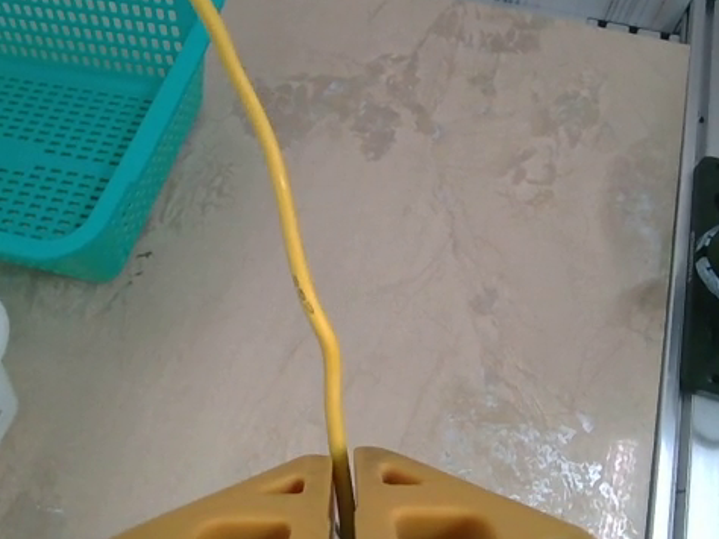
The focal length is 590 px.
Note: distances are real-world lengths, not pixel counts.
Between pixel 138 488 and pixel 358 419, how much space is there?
0.472ft

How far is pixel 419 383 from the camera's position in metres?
0.40

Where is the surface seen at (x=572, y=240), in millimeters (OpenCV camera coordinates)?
(161, -22, 452)

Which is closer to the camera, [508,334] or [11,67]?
[508,334]

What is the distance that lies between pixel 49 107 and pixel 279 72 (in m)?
0.21

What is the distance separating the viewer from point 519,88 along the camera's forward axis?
0.53 m

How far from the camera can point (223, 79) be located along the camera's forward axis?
1.747ft

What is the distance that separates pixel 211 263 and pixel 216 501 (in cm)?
37.9

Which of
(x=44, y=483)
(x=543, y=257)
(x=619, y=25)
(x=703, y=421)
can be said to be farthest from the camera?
(x=619, y=25)

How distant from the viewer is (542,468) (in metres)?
0.37

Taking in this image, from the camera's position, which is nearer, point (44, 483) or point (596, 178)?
point (44, 483)

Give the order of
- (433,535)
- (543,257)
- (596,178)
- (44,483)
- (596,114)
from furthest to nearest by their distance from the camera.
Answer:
(596,114) > (596,178) > (543,257) > (44,483) > (433,535)

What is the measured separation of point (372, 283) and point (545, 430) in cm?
15.2

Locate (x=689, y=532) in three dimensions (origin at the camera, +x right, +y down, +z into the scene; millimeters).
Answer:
(194, 154, 355)

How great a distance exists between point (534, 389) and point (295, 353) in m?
0.16

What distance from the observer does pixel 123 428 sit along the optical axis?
38.0cm

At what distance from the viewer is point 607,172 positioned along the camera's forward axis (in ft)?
1.58

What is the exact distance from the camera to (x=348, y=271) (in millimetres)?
438

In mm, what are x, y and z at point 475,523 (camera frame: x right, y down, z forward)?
(14, 30, 70)

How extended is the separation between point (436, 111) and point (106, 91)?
0.29m

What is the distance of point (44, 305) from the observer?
422 mm

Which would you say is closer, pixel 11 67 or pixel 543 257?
pixel 543 257

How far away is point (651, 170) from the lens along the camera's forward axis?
0.48 m
